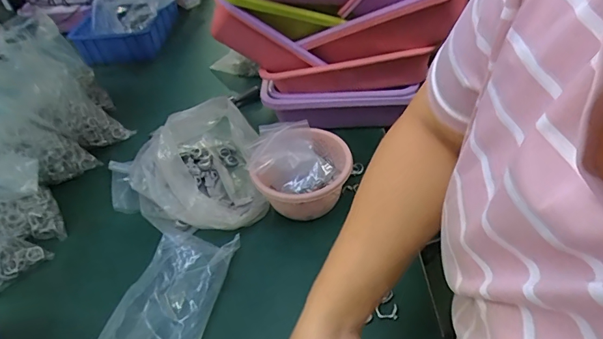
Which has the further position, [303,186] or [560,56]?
[303,186]

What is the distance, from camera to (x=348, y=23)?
0.590 meters

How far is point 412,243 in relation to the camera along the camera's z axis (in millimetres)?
338

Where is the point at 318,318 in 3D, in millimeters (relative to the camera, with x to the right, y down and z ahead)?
(13, 118, 326)

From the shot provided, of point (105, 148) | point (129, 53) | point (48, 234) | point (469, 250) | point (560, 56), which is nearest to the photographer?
point (560, 56)

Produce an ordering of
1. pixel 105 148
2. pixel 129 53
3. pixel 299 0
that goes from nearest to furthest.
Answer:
pixel 299 0 → pixel 105 148 → pixel 129 53

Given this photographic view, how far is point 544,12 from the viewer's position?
0.636 feet

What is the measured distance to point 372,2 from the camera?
22.04 inches

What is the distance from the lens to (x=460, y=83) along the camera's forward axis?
281 millimetres

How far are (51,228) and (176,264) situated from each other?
238 mm

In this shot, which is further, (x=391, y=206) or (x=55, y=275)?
(x=55, y=275)

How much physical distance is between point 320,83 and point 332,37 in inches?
3.60

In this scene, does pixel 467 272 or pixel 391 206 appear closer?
pixel 467 272

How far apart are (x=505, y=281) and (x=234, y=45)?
0.548m

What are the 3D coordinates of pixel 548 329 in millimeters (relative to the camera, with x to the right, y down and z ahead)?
(110, 71, 183)

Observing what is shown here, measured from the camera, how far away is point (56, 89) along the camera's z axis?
728 mm

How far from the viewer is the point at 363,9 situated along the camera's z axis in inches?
22.57

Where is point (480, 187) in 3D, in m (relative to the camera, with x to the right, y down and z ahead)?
(0.104, 0.010, 0.240)

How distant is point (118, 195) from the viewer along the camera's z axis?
0.705 m

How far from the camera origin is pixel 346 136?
772 millimetres

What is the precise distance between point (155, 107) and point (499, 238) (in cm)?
102.5

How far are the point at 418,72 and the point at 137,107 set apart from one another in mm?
722

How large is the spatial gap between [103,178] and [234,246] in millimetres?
335
